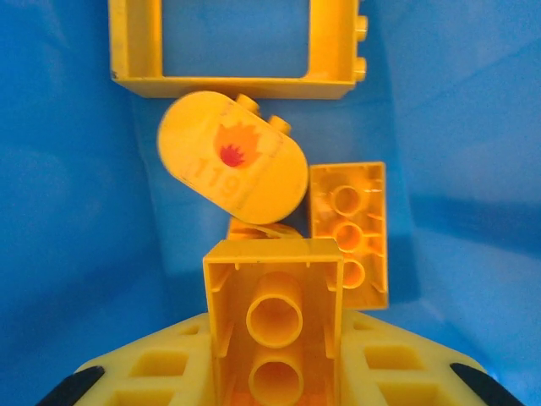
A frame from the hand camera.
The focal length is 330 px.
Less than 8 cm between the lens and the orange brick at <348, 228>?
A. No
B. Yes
A
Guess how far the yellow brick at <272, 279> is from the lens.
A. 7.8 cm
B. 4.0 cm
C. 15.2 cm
A
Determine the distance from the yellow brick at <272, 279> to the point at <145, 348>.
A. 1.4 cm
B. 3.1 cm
B
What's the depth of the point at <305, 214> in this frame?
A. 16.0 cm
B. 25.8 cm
A
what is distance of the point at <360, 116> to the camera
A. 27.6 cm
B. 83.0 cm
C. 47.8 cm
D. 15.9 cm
D
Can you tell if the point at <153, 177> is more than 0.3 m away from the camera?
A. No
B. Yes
A
